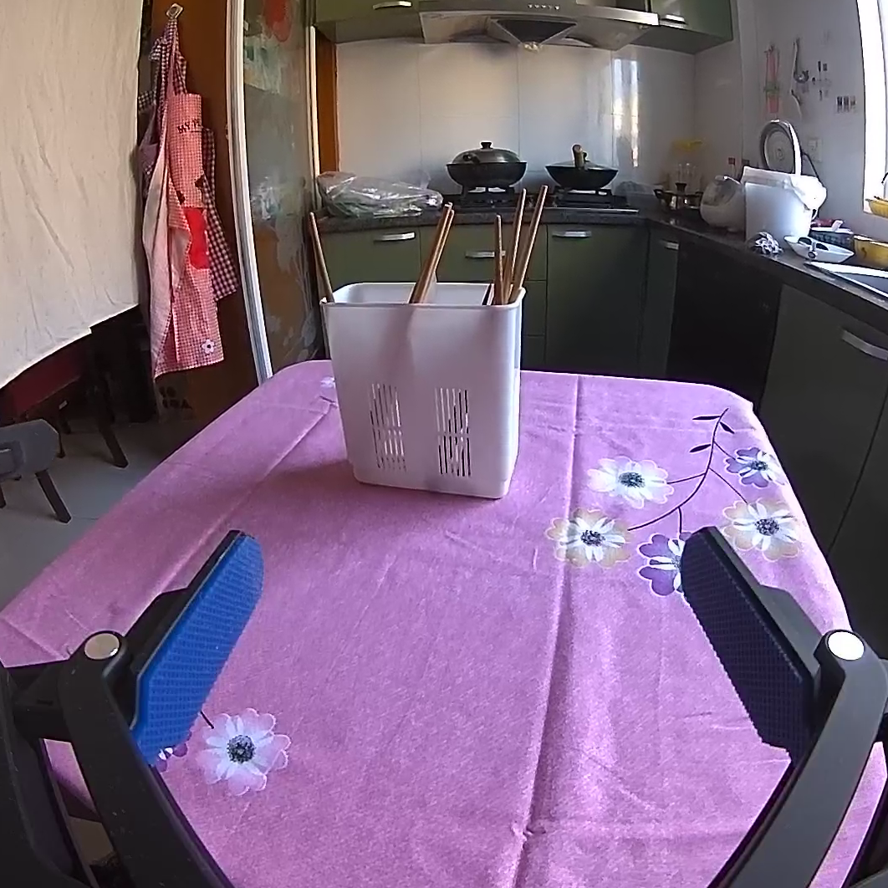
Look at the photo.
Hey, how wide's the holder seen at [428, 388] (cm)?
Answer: Around 14.0 centimeters, I'd say.
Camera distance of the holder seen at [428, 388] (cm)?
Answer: 37.1 centimeters or so.
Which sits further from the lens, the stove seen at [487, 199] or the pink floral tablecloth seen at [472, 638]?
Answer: The stove is deeper.
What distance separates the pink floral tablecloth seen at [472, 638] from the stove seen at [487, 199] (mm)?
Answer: Approximately 1990 millimeters.
